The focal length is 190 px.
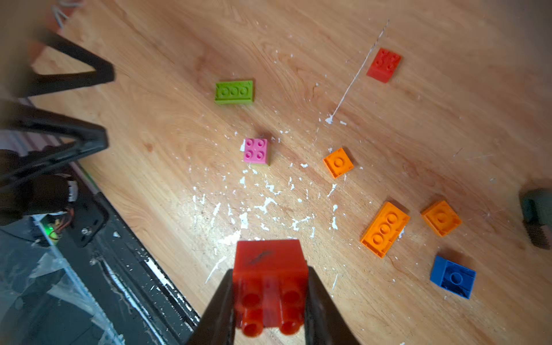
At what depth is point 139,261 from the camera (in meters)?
0.327

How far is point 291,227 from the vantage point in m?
0.290

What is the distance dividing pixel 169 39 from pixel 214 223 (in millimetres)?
332

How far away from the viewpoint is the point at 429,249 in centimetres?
25.8

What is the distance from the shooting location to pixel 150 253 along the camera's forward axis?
0.322 meters

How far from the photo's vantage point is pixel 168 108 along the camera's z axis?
35.0 centimetres

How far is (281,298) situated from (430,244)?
0.920ft

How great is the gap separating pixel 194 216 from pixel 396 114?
34.7 centimetres

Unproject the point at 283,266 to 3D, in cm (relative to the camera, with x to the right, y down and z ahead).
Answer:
(0.6, 3.8, 8.0)

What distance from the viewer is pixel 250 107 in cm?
32.4

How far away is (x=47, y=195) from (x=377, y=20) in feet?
1.934

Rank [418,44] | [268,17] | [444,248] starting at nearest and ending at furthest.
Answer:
[444,248] < [418,44] < [268,17]

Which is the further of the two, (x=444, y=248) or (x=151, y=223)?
(x=151, y=223)

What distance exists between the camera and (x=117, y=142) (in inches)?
14.18

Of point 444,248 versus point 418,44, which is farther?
point 418,44

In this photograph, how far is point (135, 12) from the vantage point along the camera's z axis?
0.389 meters

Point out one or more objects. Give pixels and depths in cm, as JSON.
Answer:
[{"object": "desk", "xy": [388, 119], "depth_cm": 28.6}, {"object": "red brick", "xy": [268, 260], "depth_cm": 8.3}]

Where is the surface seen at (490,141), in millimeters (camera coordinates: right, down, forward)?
(299, -33, 261)
